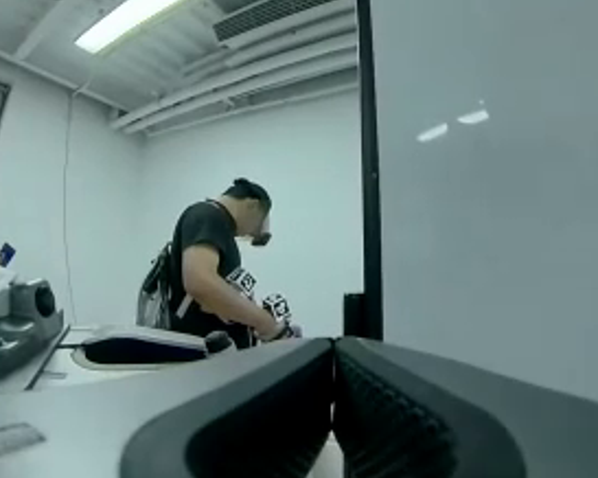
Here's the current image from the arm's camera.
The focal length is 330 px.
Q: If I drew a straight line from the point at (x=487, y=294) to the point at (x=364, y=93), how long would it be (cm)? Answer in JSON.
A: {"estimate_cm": 23.0}
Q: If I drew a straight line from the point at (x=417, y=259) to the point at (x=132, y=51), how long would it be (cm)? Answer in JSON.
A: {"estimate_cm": 300.0}
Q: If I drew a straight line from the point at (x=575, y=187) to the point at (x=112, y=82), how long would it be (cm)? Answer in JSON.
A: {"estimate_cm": 364.0}
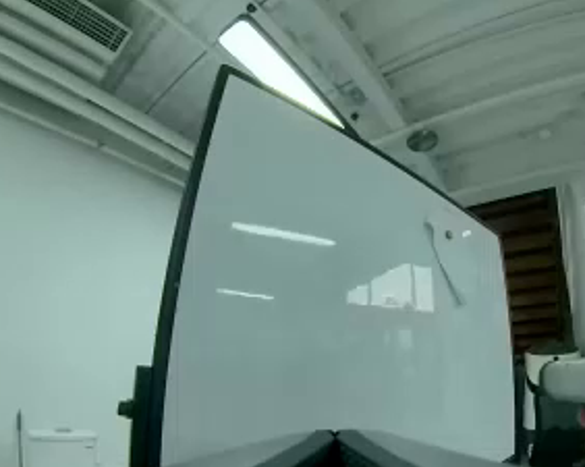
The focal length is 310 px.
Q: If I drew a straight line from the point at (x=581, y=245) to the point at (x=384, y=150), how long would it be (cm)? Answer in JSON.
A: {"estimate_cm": 165.5}
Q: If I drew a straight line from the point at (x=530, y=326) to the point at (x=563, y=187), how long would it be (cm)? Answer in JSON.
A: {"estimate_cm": 150.2}
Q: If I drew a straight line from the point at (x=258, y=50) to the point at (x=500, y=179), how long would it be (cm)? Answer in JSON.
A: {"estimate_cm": 192.0}
